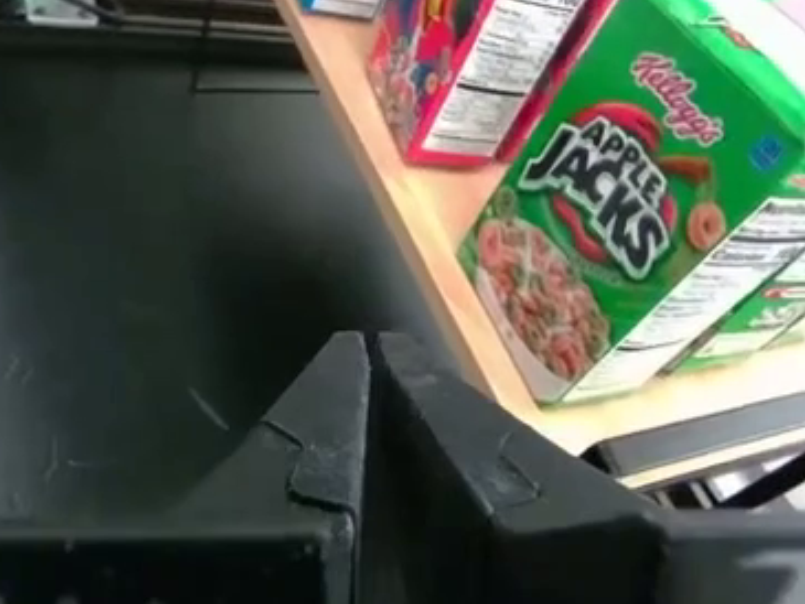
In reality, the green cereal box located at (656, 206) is 8 cm wide.
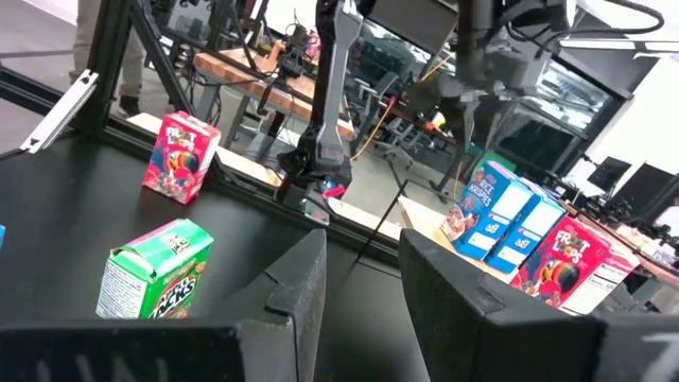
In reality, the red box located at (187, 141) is 8 cm wide.
